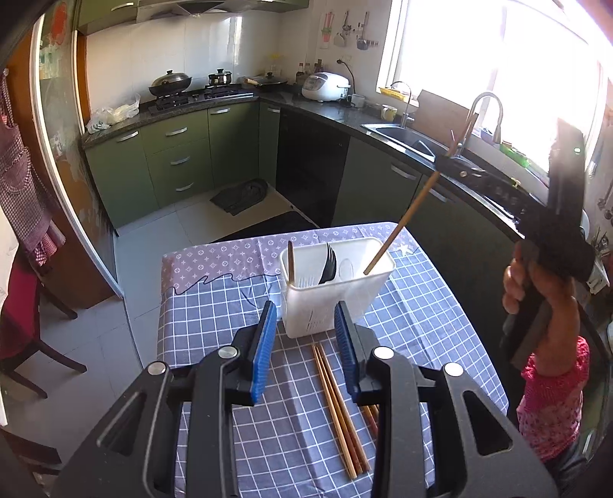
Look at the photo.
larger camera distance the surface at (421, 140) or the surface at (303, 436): The surface at (421, 140)
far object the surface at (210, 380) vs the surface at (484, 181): The surface at (484, 181)
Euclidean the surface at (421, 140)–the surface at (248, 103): 119cm
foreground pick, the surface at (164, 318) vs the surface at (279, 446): The surface at (279, 446)
